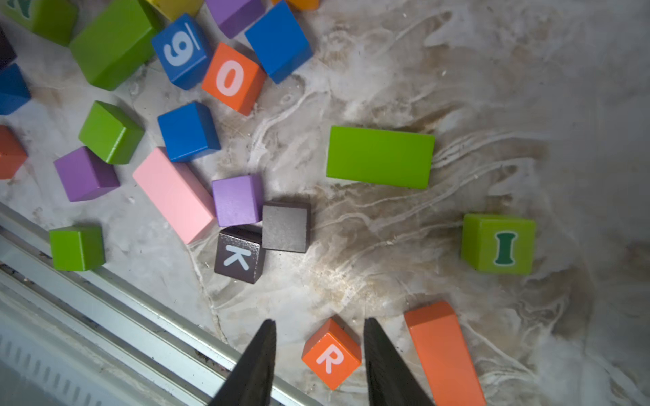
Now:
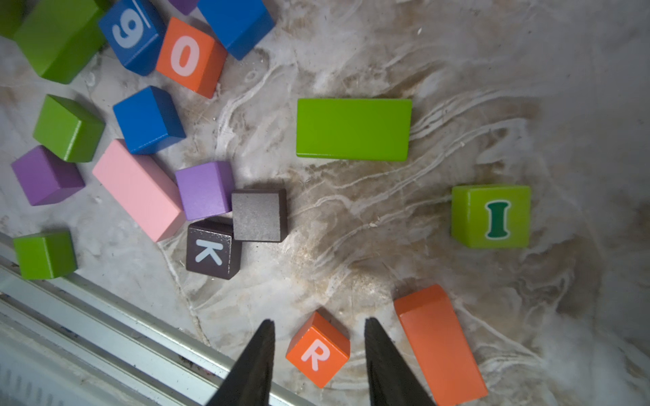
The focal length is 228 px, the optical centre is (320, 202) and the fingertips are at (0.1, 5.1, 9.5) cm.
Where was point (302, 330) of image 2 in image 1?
[317, 335]
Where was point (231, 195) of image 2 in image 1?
[262, 207]
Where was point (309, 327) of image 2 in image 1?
[325, 332]
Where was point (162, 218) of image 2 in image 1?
[195, 223]
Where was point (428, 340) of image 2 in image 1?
[434, 352]
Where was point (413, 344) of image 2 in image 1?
[420, 354]
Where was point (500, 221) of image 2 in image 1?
[507, 249]
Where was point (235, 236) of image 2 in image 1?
[263, 244]
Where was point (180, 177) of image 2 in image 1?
[216, 187]
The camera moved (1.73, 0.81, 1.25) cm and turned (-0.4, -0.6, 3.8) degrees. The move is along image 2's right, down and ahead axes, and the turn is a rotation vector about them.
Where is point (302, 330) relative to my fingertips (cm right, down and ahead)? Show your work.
Match in image 1: (317, 335)
Lens distortion: small
Corrected for the turn = (317, 335) rotated by (0.4, 0.6, -3.8) degrees = (328, 333)
Disparity in x = 328 − 302 = 26 px
Pixels from centre = 328 − 320 = 8 px
Depth = (focal length × move right − pixels from centre × move ahead) / disparity = (228 × 1.73 − 8 × 1.25) / 26 = (394.44 − 10) / 26 = 384.44 / 26 = 14.8 cm
Right of the camera ≈ -1.2 cm
Down from the camera ≈ 7.8 cm
Offset = (right, down, depth) − fingertips = (-1.2, 7.8, 14.8) − (0.1, 5.1, 9.5) = (-1.3, 2.7, 5.3) cm
Between the fingers? no
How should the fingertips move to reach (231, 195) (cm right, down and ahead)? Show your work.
Match in image 1: (262, 207)
Lens distortion: small
Corrected for the turn = (262, 207) rotated by (0.4, 0.6, -3.8) degrees = (265, 209)
Disparity in x = 265 − 231 = 34 px
Pixels from centre = 265 − 320 = -55 px
Depth = (focal length × move right − pixels from centre × move ahead) / disparity = (228 × 1.73 − (-55) × 1.25) / 34 = (394.44 − (-68.75)) / 34 = 463.19 / 34 = 13.6 cm
Right of the camera = (x − centre x) × depth / focal length = (231 − 320) × 13.6 / 228 = -5.3 cm
Down from the camera = (y − centre y) × depth / focal length = (195 − 202) × 13.6 / 228 = -0.4 cm
Offset = (right, down, depth) − fingertips = (-5.3, -0.4, 13.6) − (0.1, 5.1, 9.5) = (-5.4, -5.5, 4.1) cm
Between the fingers? no
